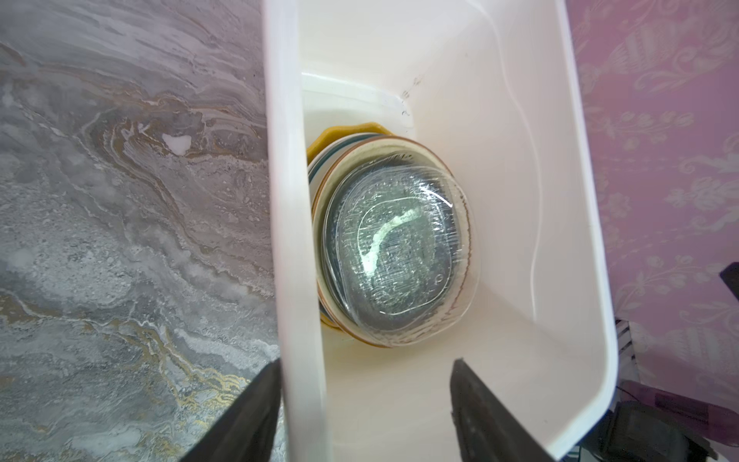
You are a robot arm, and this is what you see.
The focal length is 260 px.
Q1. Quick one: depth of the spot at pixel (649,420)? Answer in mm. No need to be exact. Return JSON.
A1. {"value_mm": 331}

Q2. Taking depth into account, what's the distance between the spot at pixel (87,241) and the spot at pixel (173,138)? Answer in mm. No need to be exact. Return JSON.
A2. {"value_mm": 97}

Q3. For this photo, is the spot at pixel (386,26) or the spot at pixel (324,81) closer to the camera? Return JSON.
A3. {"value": "spot at pixel (386,26)"}

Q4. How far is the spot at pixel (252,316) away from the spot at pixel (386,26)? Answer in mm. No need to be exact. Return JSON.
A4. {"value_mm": 296}

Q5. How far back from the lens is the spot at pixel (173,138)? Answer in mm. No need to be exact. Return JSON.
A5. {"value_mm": 225}

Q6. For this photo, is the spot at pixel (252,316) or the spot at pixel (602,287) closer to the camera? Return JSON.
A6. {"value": "spot at pixel (602,287)"}

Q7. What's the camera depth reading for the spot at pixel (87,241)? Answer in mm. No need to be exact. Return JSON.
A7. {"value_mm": 195}

